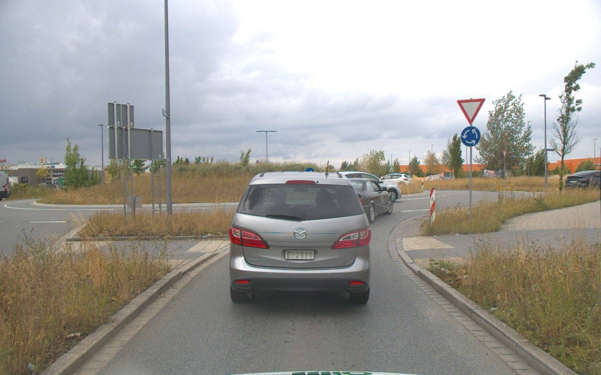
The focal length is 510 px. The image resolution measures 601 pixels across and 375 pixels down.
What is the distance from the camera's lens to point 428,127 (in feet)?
50.2

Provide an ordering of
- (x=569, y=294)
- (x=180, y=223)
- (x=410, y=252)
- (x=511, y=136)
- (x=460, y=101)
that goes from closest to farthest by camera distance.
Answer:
1. (x=569, y=294)
2. (x=410, y=252)
3. (x=180, y=223)
4. (x=460, y=101)
5. (x=511, y=136)

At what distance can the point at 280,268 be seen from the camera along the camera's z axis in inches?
221

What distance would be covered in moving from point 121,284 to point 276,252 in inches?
71.5

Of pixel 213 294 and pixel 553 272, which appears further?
pixel 213 294

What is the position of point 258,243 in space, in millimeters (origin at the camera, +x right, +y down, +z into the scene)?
(-524, 632, 5649)

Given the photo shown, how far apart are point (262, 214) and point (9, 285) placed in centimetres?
290

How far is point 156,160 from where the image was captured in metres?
15.6

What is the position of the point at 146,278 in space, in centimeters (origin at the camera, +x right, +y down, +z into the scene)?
(-214, 121, 680)

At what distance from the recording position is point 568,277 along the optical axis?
5355 millimetres

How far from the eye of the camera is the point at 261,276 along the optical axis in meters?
5.59

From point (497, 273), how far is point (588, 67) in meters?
20.8

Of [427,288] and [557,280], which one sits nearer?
[557,280]

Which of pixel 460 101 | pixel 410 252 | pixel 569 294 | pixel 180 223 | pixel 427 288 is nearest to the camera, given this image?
pixel 569 294

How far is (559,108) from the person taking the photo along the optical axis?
23366mm

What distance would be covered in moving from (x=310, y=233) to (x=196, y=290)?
2.08 metres

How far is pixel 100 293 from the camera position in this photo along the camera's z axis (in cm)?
525

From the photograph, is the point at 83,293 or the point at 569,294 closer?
the point at 83,293

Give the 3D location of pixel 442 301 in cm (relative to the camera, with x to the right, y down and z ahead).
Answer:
(178, 145, 655)

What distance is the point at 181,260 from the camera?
9.16 m

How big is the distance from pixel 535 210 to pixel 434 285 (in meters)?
12.8

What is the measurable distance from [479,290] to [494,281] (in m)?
0.32

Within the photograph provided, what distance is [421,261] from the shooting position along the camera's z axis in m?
9.11
